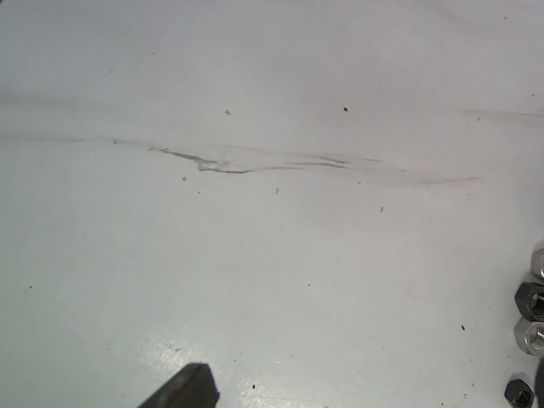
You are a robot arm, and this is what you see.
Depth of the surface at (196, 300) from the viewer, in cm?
about 23.1 cm
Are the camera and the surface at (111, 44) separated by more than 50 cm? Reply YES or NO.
NO
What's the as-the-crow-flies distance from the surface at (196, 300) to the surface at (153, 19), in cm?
about 16.3 cm
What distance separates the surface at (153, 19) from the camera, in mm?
about 227 mm
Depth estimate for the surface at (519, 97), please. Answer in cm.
about 22.1 cm
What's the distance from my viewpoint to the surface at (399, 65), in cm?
about 22.3 cm
